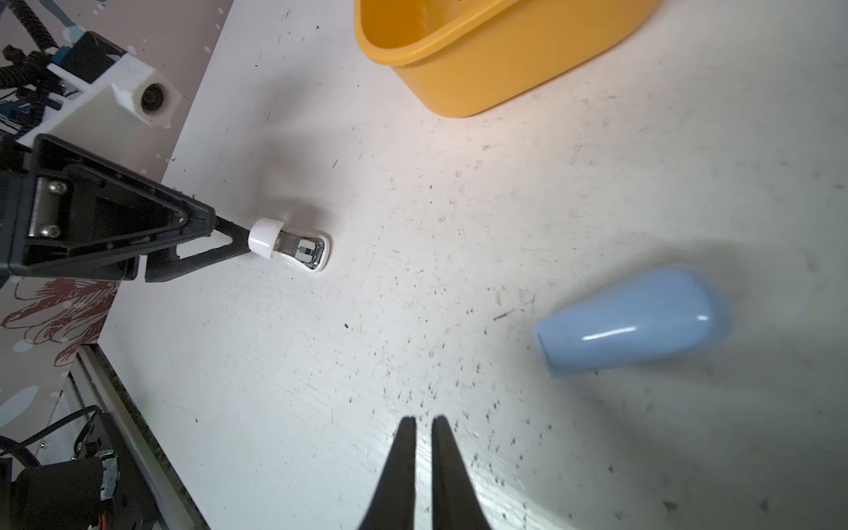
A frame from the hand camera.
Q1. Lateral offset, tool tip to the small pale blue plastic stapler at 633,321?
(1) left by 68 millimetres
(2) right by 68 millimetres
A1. 2

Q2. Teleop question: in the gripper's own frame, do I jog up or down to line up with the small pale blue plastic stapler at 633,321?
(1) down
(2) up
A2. 2

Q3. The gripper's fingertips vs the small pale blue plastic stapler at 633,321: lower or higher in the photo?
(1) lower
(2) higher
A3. 1

